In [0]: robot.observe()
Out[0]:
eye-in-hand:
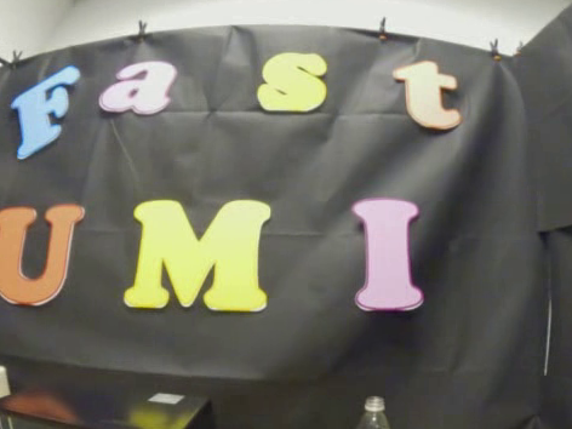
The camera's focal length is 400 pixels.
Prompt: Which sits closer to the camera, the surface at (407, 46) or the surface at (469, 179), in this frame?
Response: the surface at (469, 179)

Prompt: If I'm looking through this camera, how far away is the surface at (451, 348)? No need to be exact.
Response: 33 inches

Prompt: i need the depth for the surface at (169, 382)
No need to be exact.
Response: 33 inches

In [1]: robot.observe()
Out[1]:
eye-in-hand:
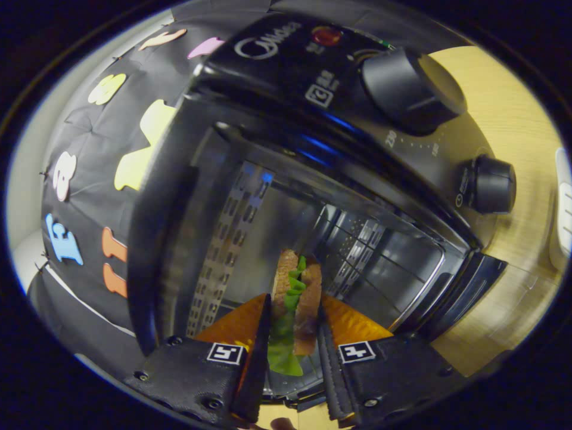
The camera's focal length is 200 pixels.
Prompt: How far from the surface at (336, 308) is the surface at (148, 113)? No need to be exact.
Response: 28 inches

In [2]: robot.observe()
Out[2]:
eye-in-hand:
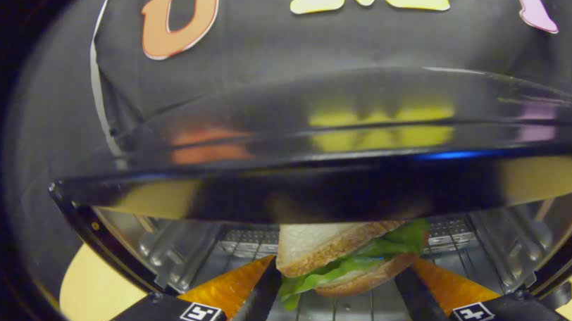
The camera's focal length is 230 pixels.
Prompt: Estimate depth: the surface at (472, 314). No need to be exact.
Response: 2 inches

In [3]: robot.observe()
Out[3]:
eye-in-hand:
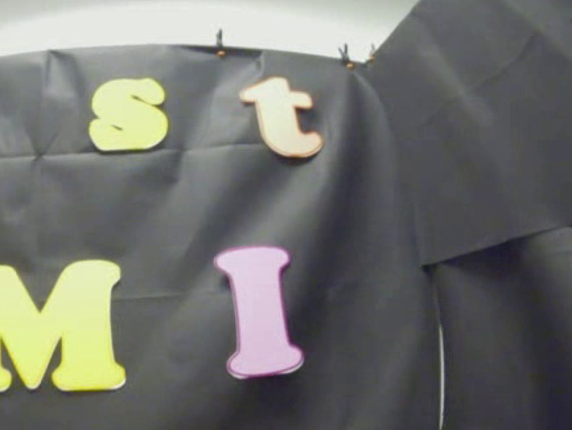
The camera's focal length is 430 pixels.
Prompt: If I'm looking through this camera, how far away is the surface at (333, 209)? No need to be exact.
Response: 39 inches

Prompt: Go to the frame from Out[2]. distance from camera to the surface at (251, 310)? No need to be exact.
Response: 3 inches

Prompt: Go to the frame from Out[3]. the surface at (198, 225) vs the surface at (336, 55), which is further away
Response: the surface at (336, 55)

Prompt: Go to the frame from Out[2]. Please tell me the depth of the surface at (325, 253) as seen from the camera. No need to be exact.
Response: 4 inches

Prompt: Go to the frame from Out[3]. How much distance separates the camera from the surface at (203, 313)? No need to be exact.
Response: 33 inches

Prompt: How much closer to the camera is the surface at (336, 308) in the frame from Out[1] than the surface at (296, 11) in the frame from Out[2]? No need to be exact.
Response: 11 inches

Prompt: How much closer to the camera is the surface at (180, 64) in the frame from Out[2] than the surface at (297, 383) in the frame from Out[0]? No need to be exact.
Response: 14 inches

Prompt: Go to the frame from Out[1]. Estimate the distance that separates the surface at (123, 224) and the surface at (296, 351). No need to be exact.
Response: 25 inches

